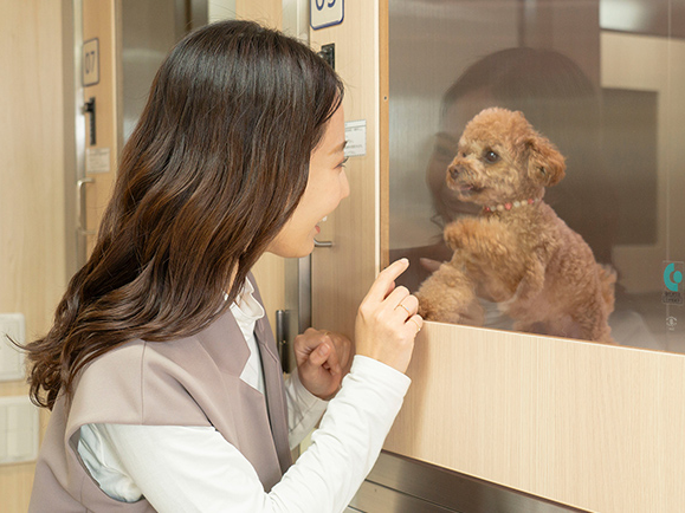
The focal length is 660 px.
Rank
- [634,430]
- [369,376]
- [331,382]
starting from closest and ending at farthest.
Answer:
[634,430], [369,376], [331,382]

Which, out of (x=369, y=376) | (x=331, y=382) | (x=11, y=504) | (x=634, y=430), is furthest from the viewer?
(x=11, y=504)

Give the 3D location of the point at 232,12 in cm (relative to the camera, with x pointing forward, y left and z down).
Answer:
(141, 23, -52)

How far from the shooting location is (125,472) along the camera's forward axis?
759 millimetres

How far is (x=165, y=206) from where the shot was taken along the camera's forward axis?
29.7 inches

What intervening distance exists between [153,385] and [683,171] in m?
0.58

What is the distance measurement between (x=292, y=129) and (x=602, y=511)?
1.80 feet

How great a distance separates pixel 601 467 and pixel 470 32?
0.54 meters

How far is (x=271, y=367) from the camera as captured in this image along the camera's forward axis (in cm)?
92

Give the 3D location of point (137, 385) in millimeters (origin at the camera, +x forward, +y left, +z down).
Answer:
(706, 217, 137)

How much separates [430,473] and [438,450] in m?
0.17

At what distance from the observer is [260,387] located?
923mm

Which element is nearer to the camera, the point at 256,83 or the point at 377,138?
the point at 256,83

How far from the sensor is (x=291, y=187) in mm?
783

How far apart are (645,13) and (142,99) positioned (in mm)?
1242

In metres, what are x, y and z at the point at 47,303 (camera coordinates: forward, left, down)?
(1.66, 0.73, 0.12)

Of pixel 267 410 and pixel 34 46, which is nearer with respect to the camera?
pixel 267 410

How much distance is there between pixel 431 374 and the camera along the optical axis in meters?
0.90

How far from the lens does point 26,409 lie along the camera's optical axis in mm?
1634

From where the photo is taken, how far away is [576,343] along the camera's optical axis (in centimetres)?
73

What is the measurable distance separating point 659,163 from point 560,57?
17 centimetres

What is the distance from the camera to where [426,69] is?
2.93 ft

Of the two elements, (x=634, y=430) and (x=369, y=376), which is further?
(x=369, y=376)
